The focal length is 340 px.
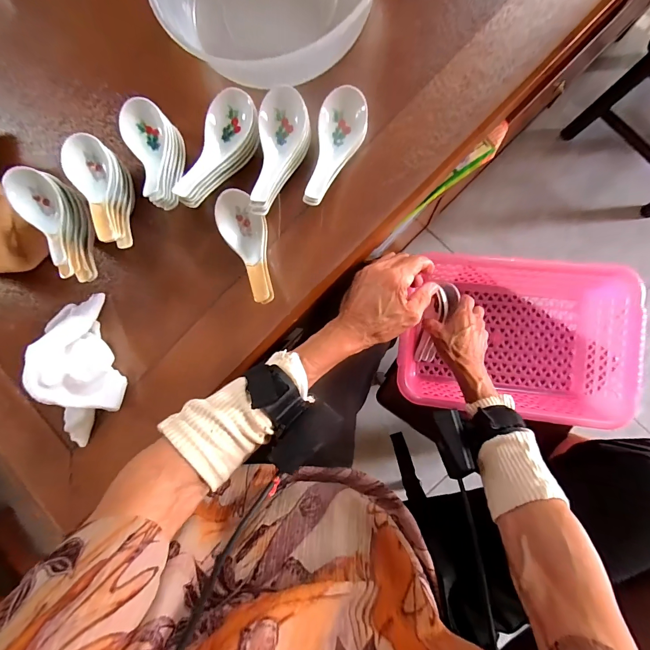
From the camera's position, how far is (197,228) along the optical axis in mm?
372

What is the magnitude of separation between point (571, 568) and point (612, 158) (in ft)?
2.81

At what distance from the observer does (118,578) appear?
189 mm

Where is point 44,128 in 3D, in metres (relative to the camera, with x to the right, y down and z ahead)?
(-0.343, -0.241, 0.414)

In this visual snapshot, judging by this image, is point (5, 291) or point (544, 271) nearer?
point (5, 291)

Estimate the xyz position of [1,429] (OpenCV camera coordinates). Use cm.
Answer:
(-37.8, 12.2, 39.5)

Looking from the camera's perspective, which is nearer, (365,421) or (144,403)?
(144,403)

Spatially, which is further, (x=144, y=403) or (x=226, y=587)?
(x=144, y=403)

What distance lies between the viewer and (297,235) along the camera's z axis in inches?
14.68

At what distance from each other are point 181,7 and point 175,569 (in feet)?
1.77

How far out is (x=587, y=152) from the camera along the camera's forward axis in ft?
2.52

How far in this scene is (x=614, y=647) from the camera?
0.22 m

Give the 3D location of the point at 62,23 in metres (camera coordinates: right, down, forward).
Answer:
(-0.397, -0.455, 0.511)

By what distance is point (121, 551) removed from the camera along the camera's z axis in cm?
20.1

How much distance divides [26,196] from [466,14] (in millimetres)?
517

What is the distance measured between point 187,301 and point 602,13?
515 mm

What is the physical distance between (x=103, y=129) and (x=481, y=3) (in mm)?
453

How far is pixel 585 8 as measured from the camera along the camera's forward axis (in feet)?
1.10

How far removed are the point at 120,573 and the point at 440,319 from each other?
469mm

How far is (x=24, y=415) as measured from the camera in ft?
1.33

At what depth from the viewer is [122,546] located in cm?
20.4

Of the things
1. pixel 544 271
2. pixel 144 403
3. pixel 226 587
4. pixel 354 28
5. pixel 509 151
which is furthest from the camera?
pixel 509 151

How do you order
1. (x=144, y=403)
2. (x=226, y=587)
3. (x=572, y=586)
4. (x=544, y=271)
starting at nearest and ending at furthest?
(x=572, y=586) < (x=226, y=587) < (x=144, y=403) < (x=544, y=271)
